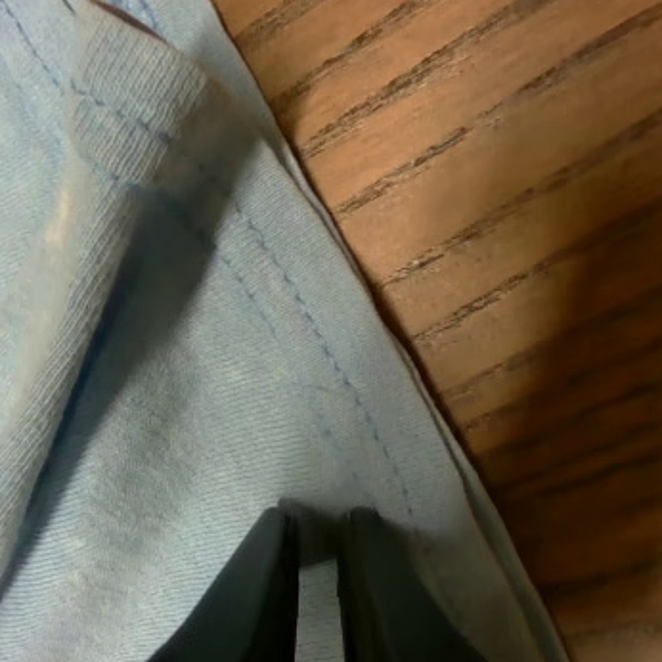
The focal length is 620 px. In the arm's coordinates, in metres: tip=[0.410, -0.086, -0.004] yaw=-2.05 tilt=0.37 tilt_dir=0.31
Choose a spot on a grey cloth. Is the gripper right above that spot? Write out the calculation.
Grey cloth: pixel (56, 353)
Spot straight below the gripper: (318, 535)
Error right in the image ≈ -0.043 m
Error up in the image ≈ 0.027 m
Image right, in the arm's axes = (cos(yaw), sin(yaw)) = (cos(-2.05), sin(-2.05)) = (-0.461, -0.887)
Image up, in the arm's axes = (-sin(yaw), cos(yaw)) = (0.887, -0.461)
Move = error right × image right + error up × image up = -0.043 × (-0.461, -0.887) + 0.027 × (0.887, -0.461) = (0.044, 0.026) m
New position = tip + move = (0.410, -0.086) + (0.044, 0.026) = (0.454, -0.060) m
Distance to move = √(0.044² + 0.026²) = 0.051 m
Lined up (within 0.02 m)? 0.051 ≥ 0.02, so no
